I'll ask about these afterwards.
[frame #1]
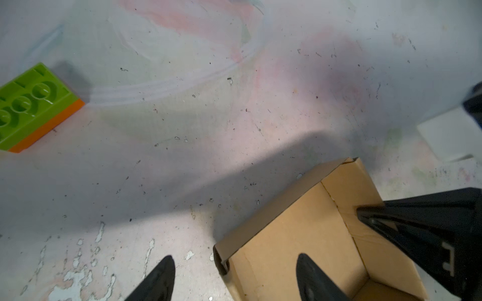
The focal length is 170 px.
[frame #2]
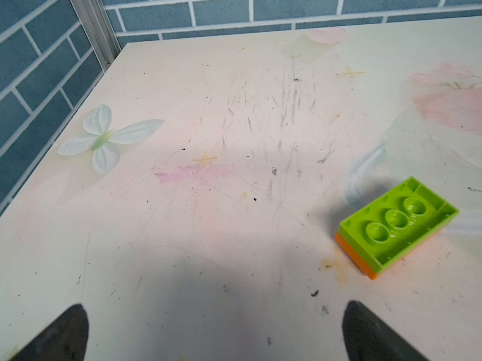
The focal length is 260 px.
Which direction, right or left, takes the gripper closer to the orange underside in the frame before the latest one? left
